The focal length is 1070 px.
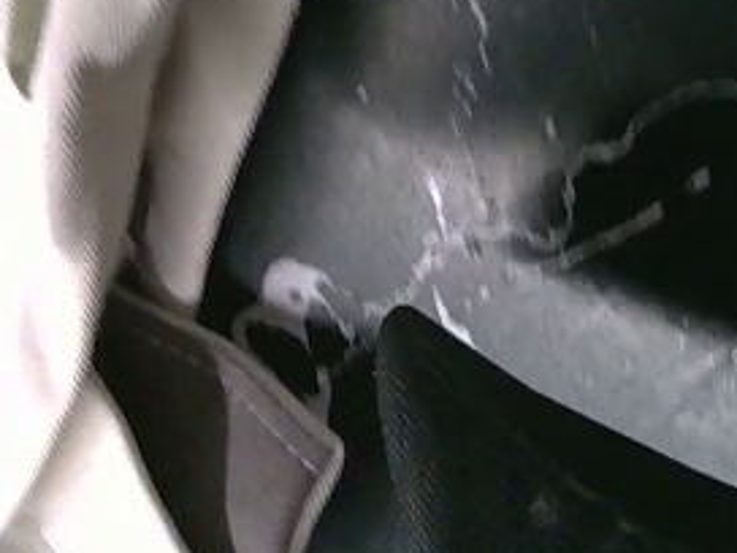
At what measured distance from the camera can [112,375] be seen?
192 millimetres

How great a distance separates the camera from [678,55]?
0.456ft

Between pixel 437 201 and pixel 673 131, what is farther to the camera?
pixel 437 201

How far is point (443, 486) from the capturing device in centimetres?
12.7

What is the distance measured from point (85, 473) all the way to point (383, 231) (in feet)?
0.22

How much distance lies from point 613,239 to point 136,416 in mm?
89

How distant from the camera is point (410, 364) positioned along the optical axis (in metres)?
0.14

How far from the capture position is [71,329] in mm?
162

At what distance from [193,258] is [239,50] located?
0.133 ft

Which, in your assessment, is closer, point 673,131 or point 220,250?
point 673,131

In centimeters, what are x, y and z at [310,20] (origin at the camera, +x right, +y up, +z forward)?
(-0.9, 4.0, 16.5)

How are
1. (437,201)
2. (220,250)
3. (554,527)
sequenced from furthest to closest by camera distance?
(220,250) → (437,201) → (554,527)

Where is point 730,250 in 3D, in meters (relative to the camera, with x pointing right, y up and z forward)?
(0.046, 0.004, 0.147)

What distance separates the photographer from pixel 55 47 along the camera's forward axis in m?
0.14

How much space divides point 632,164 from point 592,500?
72 millimetres

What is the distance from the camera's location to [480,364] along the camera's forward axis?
0.397ft

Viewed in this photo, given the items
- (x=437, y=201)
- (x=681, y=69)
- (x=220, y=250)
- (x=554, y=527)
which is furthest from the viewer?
(x=220, y=250)

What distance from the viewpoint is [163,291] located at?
0.19m

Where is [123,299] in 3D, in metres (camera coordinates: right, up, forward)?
(-0.044, -0.004, 0.188)

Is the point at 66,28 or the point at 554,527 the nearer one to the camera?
the point at 554,527

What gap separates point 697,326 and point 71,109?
0.299 ft

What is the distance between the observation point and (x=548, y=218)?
15.8cm

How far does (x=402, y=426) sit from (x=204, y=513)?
0.05 meters
